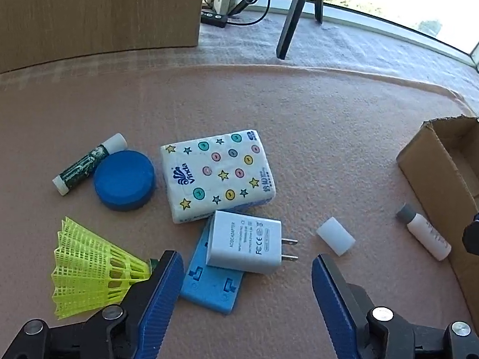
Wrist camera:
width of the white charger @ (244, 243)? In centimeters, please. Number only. 4.8
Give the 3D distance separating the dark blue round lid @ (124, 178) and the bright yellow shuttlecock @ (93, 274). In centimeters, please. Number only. 8.8
